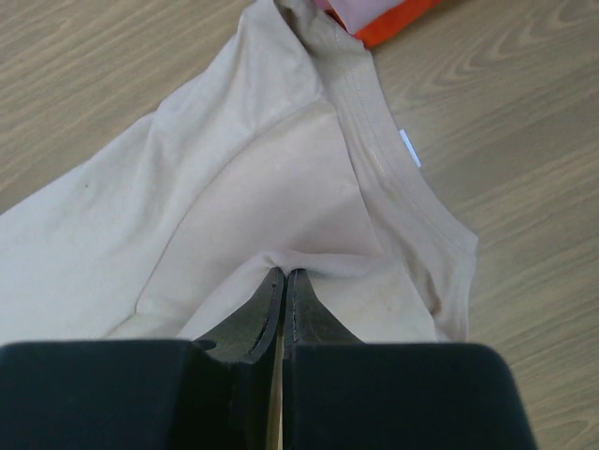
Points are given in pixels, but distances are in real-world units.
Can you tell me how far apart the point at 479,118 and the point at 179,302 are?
264 millimetres

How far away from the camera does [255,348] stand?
72mm

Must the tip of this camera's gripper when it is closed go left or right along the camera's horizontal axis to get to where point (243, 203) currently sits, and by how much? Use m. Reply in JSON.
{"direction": "left", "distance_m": 0.038}

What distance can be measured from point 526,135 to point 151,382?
11.97 inches

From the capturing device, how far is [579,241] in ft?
0.893

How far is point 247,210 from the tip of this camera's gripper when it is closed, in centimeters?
13.8

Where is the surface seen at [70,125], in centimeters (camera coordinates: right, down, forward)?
(-17.4, -7.7, 27.7)

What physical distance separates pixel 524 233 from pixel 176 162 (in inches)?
10.44

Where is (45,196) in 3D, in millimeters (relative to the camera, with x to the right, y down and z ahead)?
(-197, -24, 282)

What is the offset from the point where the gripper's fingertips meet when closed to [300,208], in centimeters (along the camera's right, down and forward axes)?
(0.5, -3.3, 12.8)

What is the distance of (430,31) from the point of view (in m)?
0.261

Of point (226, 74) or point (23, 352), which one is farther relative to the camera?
point (226, 74)

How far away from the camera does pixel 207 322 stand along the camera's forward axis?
27.4cm

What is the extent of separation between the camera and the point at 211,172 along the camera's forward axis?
0.276m

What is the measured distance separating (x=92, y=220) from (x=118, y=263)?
1.52 inches

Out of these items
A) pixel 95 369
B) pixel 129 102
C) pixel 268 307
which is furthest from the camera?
pixel 129 102

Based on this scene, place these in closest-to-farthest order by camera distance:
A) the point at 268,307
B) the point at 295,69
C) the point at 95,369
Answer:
the point at 95,369
the point at 268,307
the point at 295,69

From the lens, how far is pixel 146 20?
267 millimetres

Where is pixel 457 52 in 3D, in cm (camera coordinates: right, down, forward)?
(11.1, -12.5, 26.2)

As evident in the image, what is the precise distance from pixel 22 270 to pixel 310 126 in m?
0.252

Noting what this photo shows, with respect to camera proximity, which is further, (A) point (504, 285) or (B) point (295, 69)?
(A) point (504, 285)

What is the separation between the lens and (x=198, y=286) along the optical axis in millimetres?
285

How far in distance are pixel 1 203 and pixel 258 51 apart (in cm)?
23.1

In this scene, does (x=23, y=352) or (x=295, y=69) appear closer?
(x=23, y=352)

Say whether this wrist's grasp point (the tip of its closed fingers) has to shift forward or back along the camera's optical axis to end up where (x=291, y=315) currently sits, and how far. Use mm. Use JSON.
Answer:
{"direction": "back", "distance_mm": 55}

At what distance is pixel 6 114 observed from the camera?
27.7 cm

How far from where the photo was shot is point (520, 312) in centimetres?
27.9
